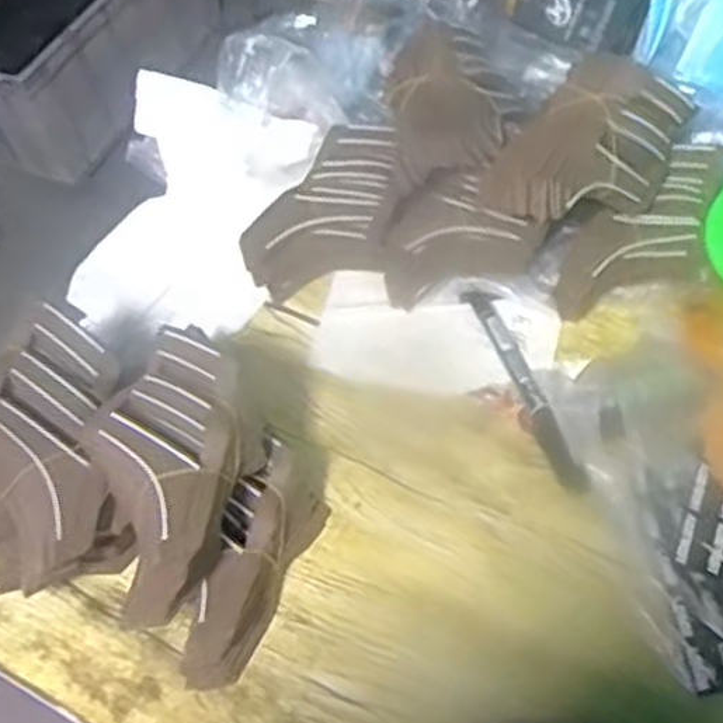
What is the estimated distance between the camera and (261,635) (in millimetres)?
431

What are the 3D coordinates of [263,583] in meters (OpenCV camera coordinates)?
(-0.044, 0.100, 0.426)

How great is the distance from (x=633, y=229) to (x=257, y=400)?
210mm

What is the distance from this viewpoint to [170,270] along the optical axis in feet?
1.79

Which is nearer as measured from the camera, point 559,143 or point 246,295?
point 559,143

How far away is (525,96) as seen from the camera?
0.53m

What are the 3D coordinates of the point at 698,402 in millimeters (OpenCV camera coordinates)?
(161, 20, 449)

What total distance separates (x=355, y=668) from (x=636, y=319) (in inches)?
9.30

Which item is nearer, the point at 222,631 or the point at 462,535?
the point at 222,631

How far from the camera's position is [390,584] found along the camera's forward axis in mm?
443

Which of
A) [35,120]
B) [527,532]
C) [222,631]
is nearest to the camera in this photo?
[222,631]

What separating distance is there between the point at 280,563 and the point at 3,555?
130mm

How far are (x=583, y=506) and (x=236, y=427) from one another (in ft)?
0.56

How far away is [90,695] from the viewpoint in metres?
0.43

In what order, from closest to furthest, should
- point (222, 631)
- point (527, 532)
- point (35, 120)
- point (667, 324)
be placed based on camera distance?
point (222, 631), point (527, 532), point (667, 324), point (35, 120)

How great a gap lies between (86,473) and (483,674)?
194 millimetres

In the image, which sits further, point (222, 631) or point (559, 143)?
point (559, 143)

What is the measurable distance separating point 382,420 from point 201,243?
5.69 inches

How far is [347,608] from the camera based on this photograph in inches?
17.21

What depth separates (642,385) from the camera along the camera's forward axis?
457mm

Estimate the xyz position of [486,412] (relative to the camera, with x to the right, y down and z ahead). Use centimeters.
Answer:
(6.4, 2.6, 48.7)

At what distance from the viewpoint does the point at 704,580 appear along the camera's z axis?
415mm

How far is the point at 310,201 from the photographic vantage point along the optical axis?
51.5 cm
